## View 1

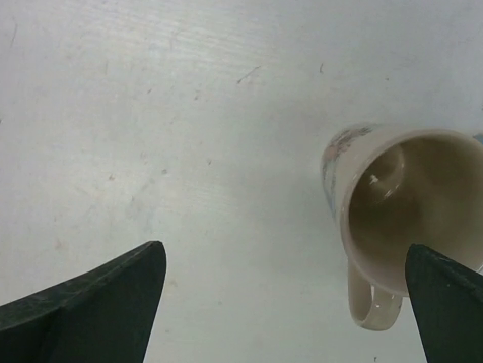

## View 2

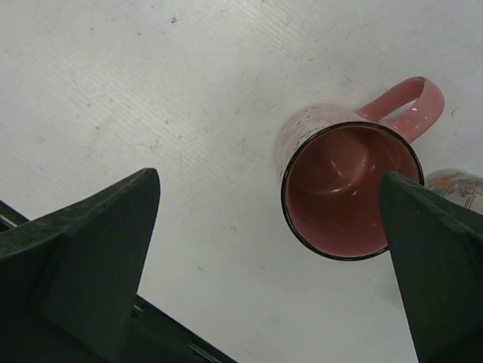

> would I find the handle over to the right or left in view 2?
right
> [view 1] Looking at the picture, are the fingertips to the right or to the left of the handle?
left
